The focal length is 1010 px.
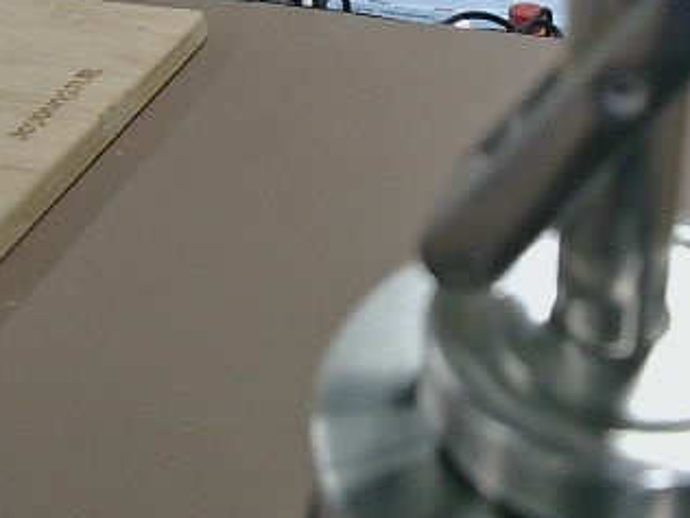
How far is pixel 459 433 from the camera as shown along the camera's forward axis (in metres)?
0.189

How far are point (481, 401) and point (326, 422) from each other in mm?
43

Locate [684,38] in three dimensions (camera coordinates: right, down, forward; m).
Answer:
(0.051, -0.033, 0.147)

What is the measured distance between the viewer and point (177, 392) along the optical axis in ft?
1.076

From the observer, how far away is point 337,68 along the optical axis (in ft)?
1.715

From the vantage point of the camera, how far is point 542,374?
18.7 cm

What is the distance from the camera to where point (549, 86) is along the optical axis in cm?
16.3

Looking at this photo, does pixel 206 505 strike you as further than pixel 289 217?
No

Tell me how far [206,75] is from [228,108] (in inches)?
1.54

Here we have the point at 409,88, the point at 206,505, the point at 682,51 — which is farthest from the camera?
the point at 409,88

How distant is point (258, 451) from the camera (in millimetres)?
306

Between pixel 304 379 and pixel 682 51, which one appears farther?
pixel 304 379

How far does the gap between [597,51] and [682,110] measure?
0.019 metres

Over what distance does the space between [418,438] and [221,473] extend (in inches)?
4.40

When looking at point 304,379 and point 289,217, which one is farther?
point 289,217

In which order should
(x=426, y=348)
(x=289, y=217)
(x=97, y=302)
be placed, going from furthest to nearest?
(x=289, y=217) > (x=97, y=302) > (x=426, y=348)

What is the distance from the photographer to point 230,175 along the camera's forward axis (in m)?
0.434

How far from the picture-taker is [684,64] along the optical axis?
0.150 metres

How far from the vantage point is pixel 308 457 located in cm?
30.3

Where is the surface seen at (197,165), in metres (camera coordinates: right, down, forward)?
(-0.063, -0.041, 0.441)

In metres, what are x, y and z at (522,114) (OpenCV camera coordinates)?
(0.030, -0.024, 0.168)

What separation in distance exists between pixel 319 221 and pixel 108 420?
0.122m
